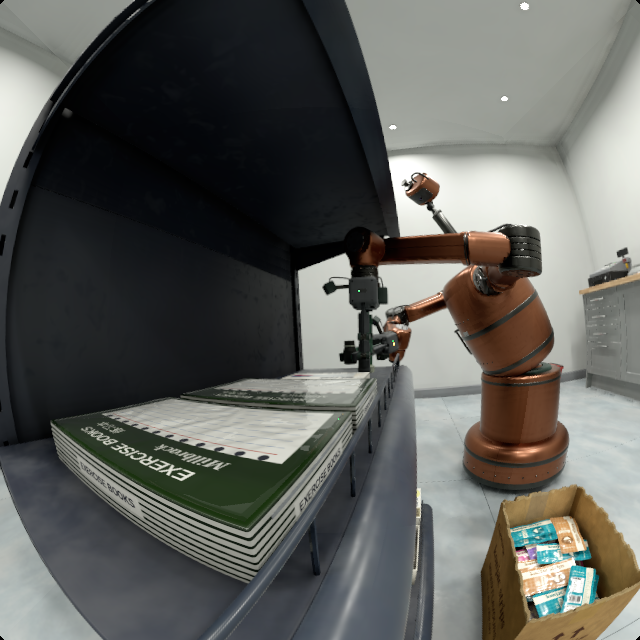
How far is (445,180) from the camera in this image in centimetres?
249.1

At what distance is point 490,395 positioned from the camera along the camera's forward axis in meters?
0.92

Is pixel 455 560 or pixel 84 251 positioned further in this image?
pixel 455 560

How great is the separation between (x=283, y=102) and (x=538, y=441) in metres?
1.25

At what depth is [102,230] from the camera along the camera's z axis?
0.841ft

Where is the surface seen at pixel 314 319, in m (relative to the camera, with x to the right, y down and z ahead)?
(-0.059, -0.005, 2.906)

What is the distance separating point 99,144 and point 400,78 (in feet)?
8.18

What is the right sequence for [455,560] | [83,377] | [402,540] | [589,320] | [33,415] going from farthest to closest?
[589,320]
[455,560]
[83,377]
[33,415]
[402,540]

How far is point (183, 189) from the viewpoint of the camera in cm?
40.0

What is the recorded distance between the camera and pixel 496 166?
2286 millimetres

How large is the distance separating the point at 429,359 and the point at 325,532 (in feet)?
8.69

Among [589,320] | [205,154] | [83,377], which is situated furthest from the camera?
[589,320]

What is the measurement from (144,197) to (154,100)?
15.4 cm

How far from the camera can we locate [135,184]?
0.984 ft

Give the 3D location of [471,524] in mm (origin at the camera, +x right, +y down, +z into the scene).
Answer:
(508, 685, 624)

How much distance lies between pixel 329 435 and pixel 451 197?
304.4cm

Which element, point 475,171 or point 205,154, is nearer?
point 205,154

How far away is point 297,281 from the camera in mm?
845

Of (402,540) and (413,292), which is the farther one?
(413,292)

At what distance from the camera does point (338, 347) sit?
280.7 centimetres

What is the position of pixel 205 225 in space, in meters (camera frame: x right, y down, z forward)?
(-0.217, -0.179, 0.461)

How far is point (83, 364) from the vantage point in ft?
0.75

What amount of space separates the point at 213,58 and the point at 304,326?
9.153ft
